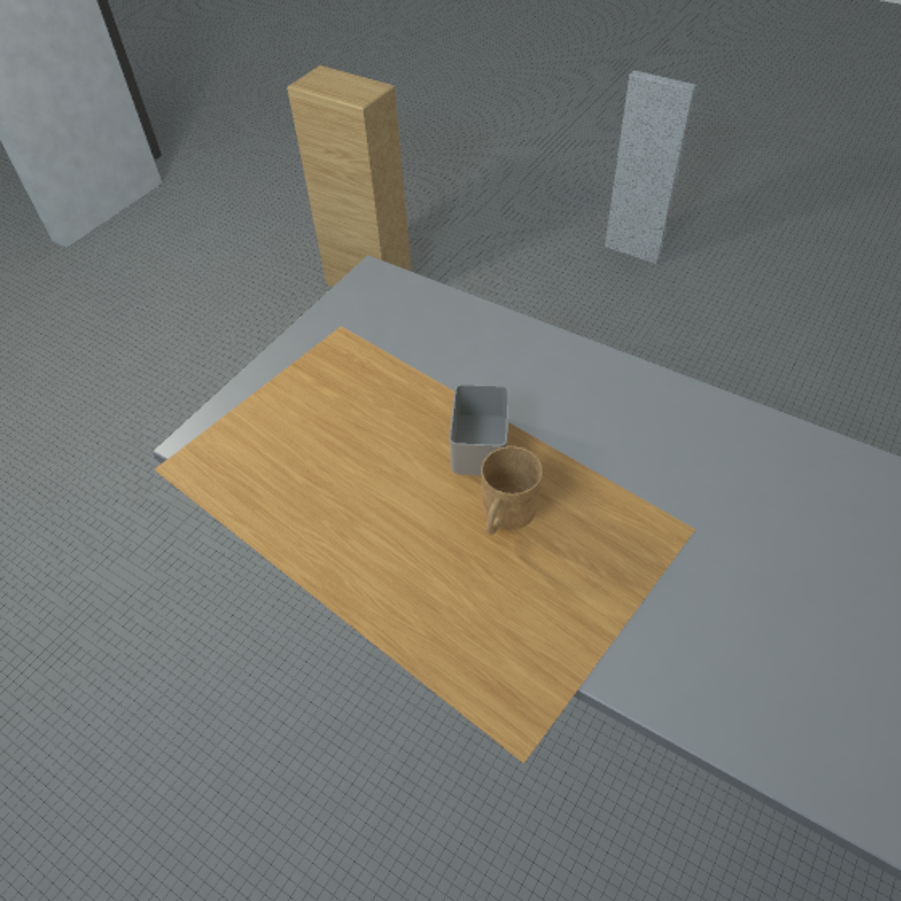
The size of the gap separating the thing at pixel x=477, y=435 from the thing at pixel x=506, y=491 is 0.7 in.
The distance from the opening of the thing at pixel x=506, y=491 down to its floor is 3.4 in.
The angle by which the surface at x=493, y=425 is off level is 0°.
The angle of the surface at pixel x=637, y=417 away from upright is 90°.
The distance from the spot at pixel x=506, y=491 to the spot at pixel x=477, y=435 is 4.6 in.
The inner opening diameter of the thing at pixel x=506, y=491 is 3.1 in.
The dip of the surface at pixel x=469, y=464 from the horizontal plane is 90°.
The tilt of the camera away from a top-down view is 39°.
